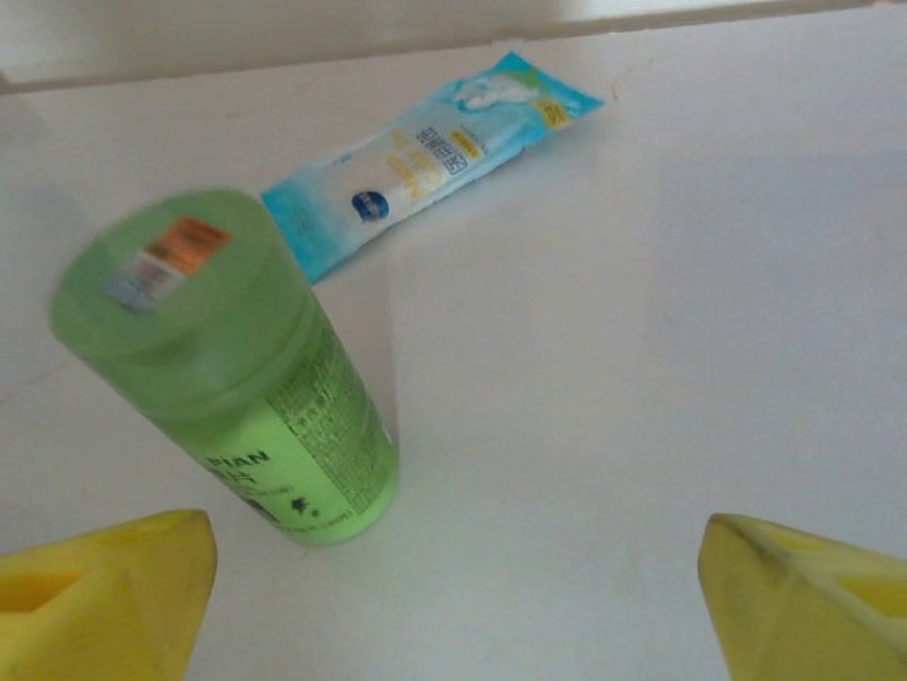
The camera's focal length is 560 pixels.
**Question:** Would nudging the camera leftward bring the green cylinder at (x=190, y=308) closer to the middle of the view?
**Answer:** yes

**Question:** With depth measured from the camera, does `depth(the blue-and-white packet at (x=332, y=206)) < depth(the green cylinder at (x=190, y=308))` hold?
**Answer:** no

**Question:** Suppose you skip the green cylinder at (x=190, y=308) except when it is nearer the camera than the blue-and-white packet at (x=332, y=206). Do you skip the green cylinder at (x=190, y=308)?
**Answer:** no

